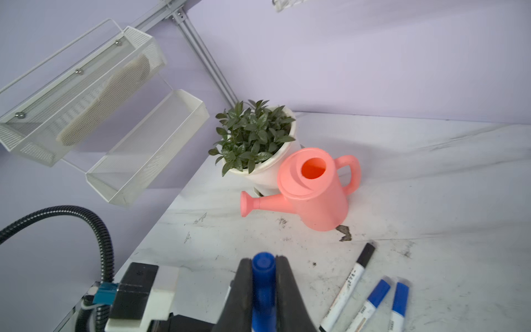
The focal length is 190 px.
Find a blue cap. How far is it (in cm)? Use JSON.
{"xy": [380, 291], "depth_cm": 25.5}
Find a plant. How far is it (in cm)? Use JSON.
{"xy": [253, 132], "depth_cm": 31.6}
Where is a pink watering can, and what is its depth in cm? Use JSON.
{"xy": [312, 196], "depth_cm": 26.6}
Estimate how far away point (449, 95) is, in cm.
32.8
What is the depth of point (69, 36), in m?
0.429
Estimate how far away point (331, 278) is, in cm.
29.8
